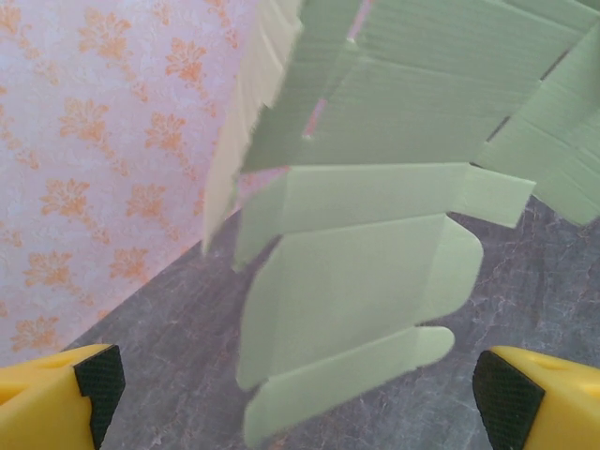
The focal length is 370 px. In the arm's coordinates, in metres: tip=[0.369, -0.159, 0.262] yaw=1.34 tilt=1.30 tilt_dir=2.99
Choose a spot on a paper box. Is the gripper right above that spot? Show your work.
Paper box: pixel (366, 272)
Going straight down, the gripper lands: below the picture
Gap right in the picture ≈ 0.012 m
Gap up in the picture ≈ 0.115 m
Picture right, in the arm's axes = (cos(yaw), sin(yaw)) = (cos(1.34), sin(1.34)) = (0.229, 0.973)
Picture up, in the arm's axes = (-sin(yaw), cos(yaw)) = (-0.973, 0.229)
Move = gap right * picture right + gap up * picture up = 0.012 * (0.229, 0.973) + 0.115 * (-0.973, 0.229) = (-0.109, 0.038) m
Target = tip + move = (0.369, -0.159) + (-0.109, 0.038) = (0.260, -0.121) m
Distance to move = sqrt((-0.109)^2 + 0.038^2) = 0.115 m
Lined up (within 0.02 m)? 0.115 >= 0.02, so no
